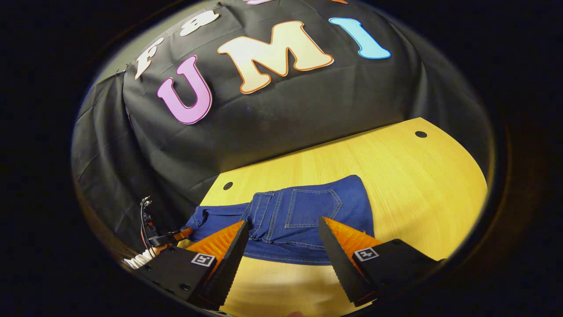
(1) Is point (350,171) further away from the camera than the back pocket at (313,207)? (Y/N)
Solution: Y
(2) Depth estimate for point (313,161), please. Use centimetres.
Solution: 47.7
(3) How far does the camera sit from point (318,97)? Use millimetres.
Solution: 378
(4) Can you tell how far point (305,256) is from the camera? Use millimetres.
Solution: 221
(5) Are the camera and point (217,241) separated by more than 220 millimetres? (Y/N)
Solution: N
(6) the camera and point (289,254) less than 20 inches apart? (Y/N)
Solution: Y
